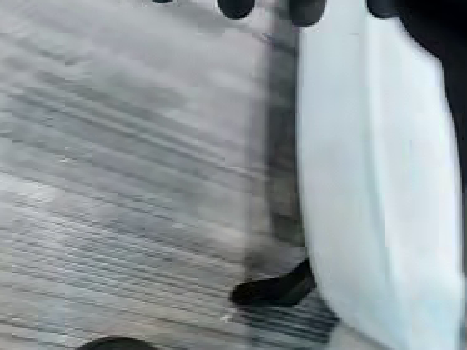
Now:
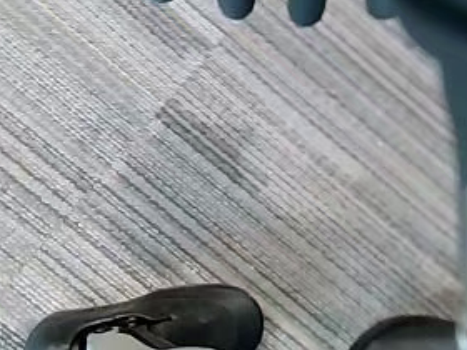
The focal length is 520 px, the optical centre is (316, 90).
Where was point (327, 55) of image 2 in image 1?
[32, 47]
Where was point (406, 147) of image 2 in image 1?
[135, 106]
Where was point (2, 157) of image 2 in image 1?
out of view
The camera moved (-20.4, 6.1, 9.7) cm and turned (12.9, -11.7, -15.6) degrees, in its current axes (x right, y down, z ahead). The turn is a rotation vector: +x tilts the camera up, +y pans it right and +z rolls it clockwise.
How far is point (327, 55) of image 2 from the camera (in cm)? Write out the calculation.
Same point in image 1: (32, 47)
Lens distortion: small
Without the rotation = (32, 47) rotated by (-12.9, 11.7, 15.6) degrees = (163, 107)
Disparity in x = 163 - 327 = -164 px
Pixels from centre = 163 - 316 = -153 px
Depth = (focal length * move right - pixels from centre * move ahead) / disparity = (520 * (-20.4) - (-153) * 9.7) / (-164) = (-10608 - (-1484.1)) / (-164) = -9123.9 / (-164) = 55.6 cm
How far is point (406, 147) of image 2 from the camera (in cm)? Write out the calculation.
Same point in image 1: (135, 106)
Lens distortion: small
Without the rotation = (135, 106) rotated by (-12.9, 11.7, 15.6) degrees = (231, 187)
Disparity in x = 231 - 406 = -175 px
Pixels from centre = 231 - 316 = -85 px
Depth = (focal length * move right - pixels from centre * move ahead) / disparity = (520 * (-20.4) - (-85) * 9.7) / (-175) = (-10608 - (-824.5)) / (-175) = -9783.5 / (-175) = 55.9 cm
